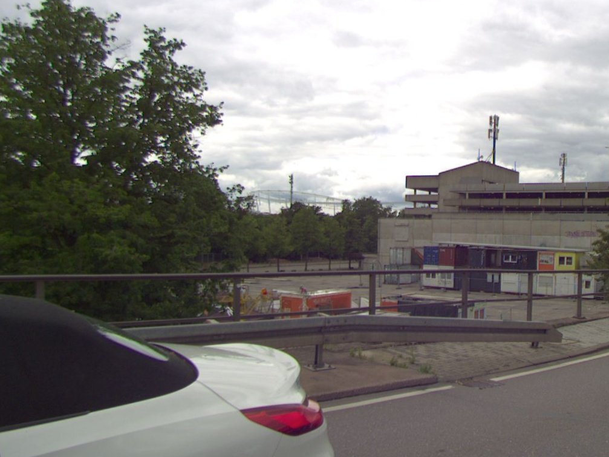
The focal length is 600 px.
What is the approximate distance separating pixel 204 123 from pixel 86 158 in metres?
3.40

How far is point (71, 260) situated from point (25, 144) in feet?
10.6

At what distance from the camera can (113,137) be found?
16.3 meters

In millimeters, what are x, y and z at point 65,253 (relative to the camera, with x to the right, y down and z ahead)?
(-5338, 568, 14682)

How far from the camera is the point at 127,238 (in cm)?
1597

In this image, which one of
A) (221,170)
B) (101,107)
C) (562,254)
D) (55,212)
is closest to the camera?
(55,212)

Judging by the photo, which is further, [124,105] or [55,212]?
[124,105]

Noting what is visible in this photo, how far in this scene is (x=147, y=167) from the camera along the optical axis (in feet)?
65.5

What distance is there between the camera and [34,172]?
54.5ft

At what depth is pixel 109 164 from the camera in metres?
18.4

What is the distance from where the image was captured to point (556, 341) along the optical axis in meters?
9.25

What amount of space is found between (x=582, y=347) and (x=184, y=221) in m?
11.8

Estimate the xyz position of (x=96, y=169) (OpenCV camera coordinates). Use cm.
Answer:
(-637, -175, 2017)

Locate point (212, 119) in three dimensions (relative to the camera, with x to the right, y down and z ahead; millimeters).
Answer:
(-2614, -3090, 18528)

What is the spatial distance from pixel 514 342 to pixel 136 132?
11.4 meters

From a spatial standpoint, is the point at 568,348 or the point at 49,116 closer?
the point at 568,348

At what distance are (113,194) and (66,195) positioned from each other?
1.88m

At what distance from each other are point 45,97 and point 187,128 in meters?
3.71

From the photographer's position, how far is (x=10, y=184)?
15855 mm

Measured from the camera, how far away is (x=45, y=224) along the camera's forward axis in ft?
54.4

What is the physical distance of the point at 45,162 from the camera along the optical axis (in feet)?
55.7

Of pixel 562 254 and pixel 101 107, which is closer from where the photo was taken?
pixel 101 107

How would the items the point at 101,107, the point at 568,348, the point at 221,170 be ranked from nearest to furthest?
the point at 568,348
the point at 101,107
the point at 221,170
